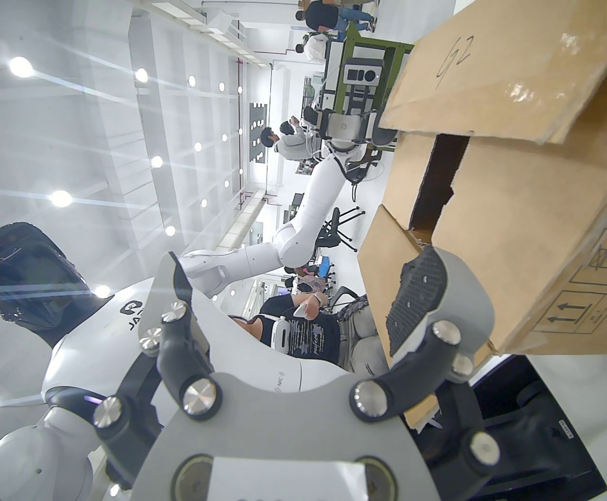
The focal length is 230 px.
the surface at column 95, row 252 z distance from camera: 3.825 metres
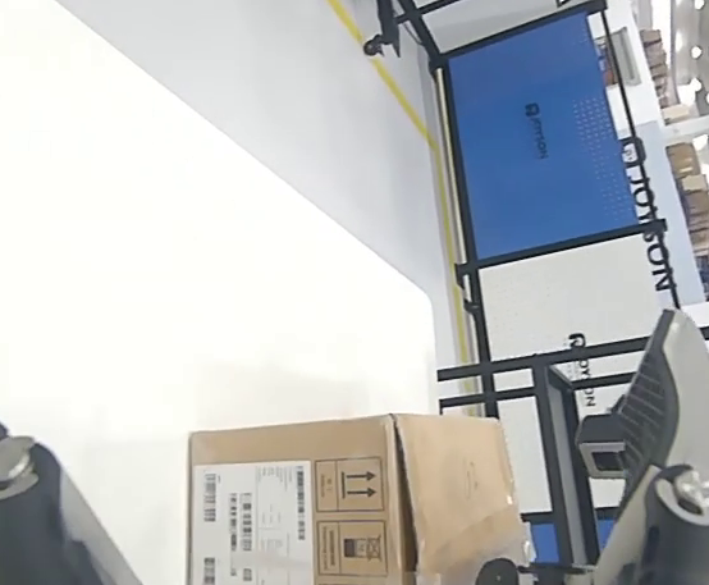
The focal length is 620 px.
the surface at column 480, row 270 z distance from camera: 3.559 metres
